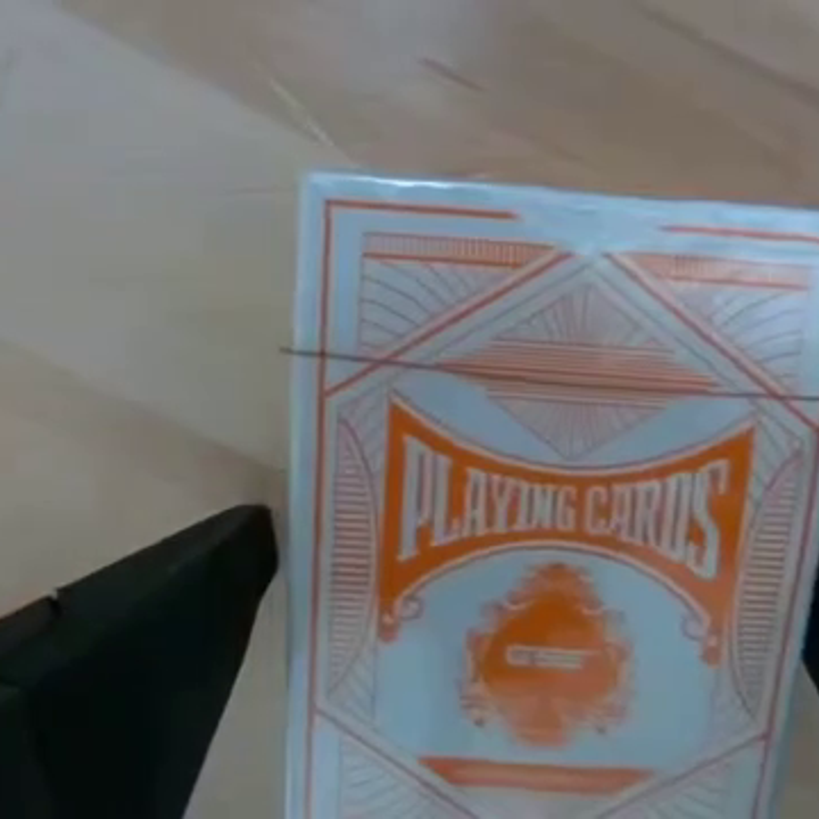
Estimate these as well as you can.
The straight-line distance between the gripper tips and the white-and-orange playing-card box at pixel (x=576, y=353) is 3.8 cm.
